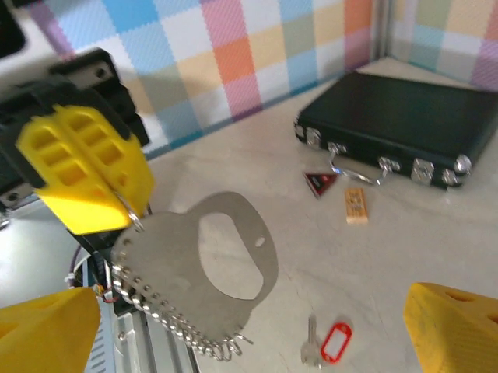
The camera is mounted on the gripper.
Compute the position of the red tag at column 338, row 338 relative to the camera in m. Axis convention: x right, y down, z forward. Answer: (0.106, 0.172, 0.347)
How far is the key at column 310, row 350 from the fingertips along the camera's axes (x right, y down, z forward)? Express x, y, z in m as the signed offset from the fingertips to it. Answer: (0.072, 0.150, 0.252)
